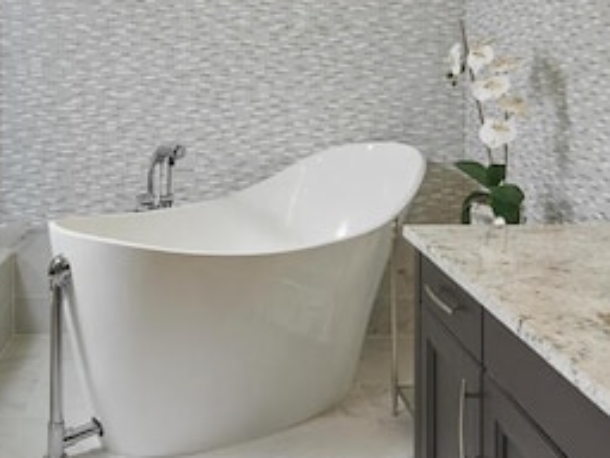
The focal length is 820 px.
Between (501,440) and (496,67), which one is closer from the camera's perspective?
(501,440)

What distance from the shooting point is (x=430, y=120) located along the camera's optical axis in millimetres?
3596

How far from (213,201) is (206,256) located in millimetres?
1038

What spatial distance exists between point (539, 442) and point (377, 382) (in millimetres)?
1890

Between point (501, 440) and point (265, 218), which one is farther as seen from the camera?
point (265, 218)

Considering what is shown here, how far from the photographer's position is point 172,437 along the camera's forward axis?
2548mm

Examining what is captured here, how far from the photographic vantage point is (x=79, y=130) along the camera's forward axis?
342 centimetres

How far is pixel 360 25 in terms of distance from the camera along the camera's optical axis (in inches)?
138

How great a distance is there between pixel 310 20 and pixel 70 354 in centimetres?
171

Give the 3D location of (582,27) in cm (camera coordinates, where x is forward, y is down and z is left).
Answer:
(254, -61, -82)

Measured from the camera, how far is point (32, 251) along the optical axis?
349 centimetres

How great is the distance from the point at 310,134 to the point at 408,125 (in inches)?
16.6

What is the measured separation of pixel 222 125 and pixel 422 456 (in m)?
1.82

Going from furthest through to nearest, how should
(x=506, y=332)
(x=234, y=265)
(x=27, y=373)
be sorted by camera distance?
1. (x=27, y=373)
2. (x=234, y=265)
3. (x=506, y=332)

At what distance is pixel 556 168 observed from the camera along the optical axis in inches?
110

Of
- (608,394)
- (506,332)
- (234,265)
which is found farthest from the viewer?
(234,265)

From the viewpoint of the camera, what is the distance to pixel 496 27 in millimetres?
3234

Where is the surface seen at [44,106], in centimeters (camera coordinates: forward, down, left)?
(339, -53, 112)

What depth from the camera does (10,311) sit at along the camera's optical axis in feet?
11.5

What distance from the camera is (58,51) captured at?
3.37 metres

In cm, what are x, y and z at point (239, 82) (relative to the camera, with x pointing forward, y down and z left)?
(347, -63, 29)

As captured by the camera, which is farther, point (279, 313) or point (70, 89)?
point (70, 89)

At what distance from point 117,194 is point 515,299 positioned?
7.63 ft
